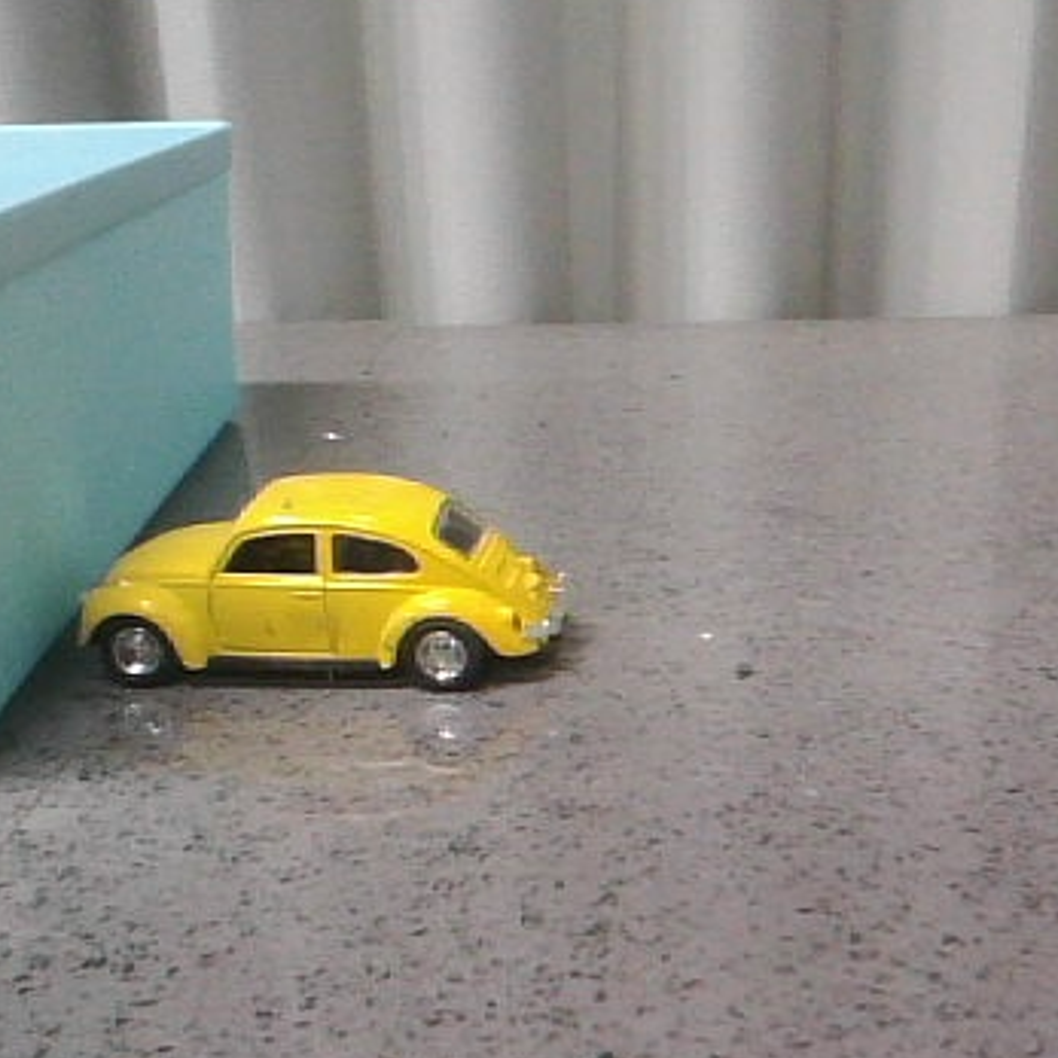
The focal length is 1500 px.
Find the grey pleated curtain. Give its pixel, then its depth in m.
(721, 132), 0.690 m
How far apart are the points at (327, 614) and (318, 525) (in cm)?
1.9
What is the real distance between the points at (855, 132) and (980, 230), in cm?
10.6
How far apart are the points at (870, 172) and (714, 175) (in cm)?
11.0
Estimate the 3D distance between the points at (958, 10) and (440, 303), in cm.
27.7
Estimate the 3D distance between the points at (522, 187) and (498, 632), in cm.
45.1
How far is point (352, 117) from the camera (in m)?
0.767
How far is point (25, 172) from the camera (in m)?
0.531
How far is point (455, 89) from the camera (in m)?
0.685
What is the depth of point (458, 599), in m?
0.328
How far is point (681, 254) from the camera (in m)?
0.733
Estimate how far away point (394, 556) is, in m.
0.327
